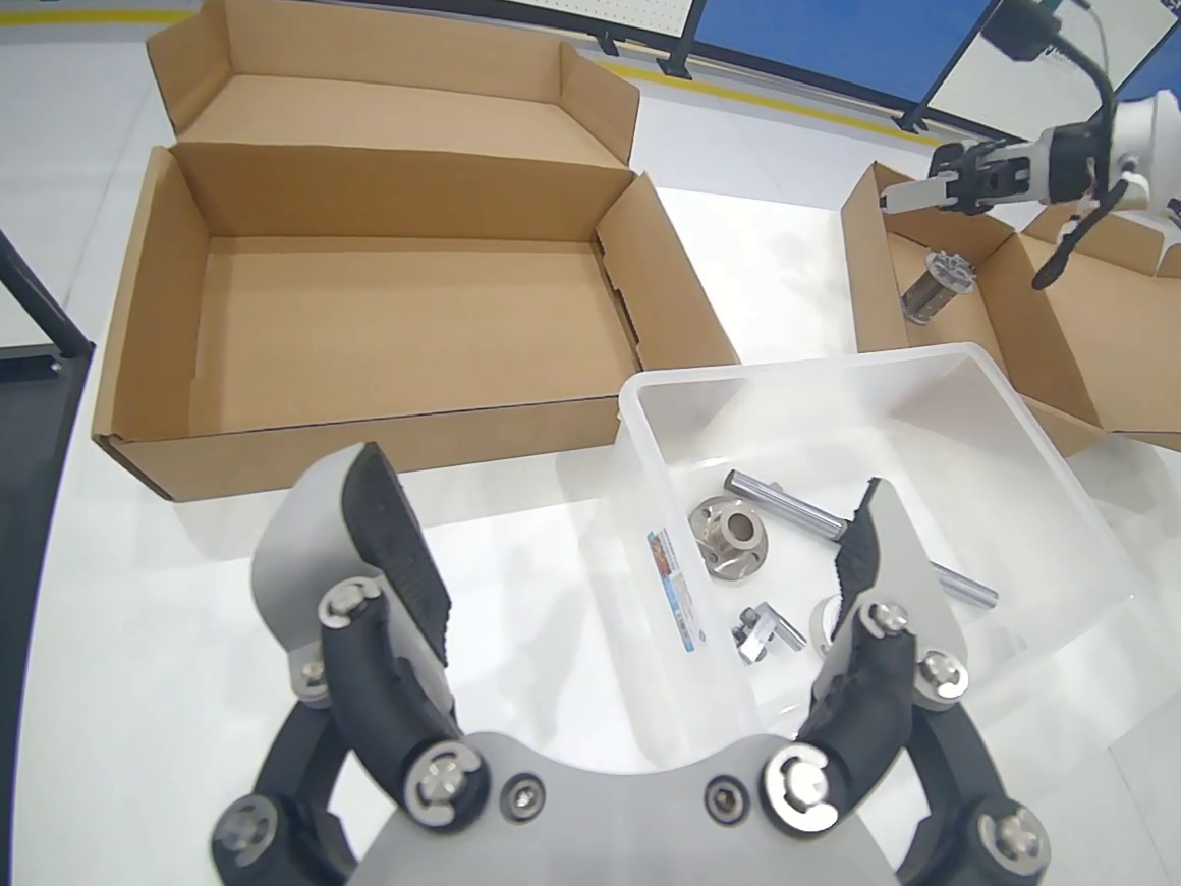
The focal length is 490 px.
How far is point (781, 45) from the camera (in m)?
1.794
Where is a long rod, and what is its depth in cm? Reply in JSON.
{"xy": [65, 339], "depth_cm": 44.8}
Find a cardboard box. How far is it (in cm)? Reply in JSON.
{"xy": [395, 231], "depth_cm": 37.1}
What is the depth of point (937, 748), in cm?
7.4
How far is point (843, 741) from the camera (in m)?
0.066
